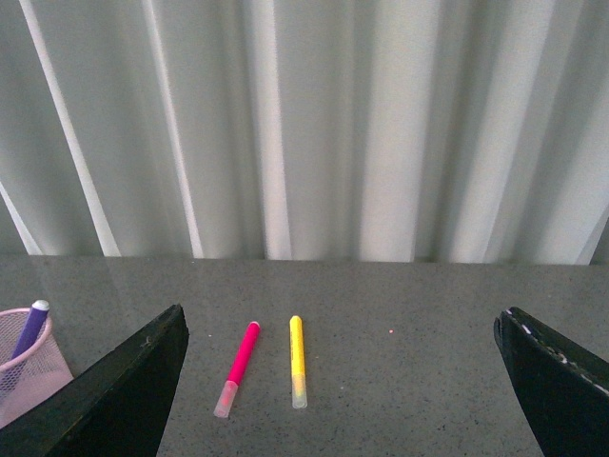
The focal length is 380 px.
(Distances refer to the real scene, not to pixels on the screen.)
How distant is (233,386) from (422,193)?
38.8cm

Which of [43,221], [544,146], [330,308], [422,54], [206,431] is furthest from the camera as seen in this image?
[43,221]

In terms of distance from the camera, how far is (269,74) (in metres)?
0.497

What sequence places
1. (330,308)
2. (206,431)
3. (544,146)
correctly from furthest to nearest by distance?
(544,146) > (330,308) > (206,431)

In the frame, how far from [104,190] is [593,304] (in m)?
0.760

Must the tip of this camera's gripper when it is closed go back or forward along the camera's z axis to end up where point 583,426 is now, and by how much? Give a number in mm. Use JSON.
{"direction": "back", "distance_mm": 29}

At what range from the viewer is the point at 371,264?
640mm

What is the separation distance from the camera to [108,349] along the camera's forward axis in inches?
18.94

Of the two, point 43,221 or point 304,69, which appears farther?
point 43,221

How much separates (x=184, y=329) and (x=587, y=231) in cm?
69.6

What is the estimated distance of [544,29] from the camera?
452 millimetres

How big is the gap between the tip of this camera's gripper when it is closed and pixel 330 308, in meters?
0.451

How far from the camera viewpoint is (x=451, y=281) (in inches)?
23.38

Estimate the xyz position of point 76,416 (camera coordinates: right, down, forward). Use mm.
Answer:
(-38, 30, 62)

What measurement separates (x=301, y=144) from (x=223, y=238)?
230 millimetres

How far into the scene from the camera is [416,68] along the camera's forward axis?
1.589 ft

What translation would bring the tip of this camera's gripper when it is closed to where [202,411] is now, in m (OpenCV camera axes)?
(-0.117, 0.168, 0.300)

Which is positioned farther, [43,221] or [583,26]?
[43,221]

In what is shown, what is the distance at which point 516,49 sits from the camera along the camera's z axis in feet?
1.546

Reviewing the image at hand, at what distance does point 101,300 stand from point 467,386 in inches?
20.33

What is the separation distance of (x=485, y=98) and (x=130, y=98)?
518 millimetres

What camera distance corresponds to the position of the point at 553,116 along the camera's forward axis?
1.838 ft

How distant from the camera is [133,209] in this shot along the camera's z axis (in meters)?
0.649

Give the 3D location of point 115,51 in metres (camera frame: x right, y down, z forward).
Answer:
(-0.269, -0.258, 0.534)

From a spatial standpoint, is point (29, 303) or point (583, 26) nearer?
point (583, 26)

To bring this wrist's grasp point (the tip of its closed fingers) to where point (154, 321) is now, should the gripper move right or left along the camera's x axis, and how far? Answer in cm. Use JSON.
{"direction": "left", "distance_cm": 4.4}

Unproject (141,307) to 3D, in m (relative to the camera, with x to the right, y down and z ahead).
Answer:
(-0.240, 0.110, 0.552)
